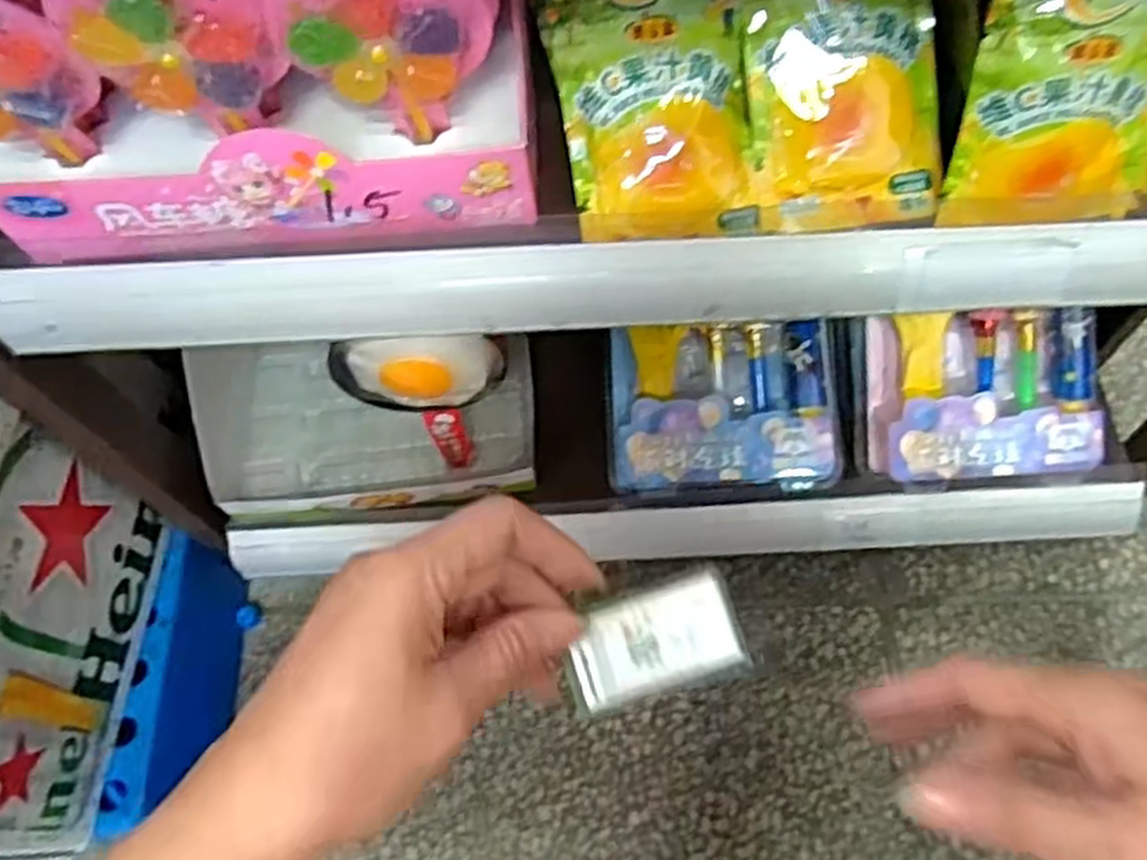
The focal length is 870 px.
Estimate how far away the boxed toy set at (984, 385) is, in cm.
54.1
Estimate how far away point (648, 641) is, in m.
0.31
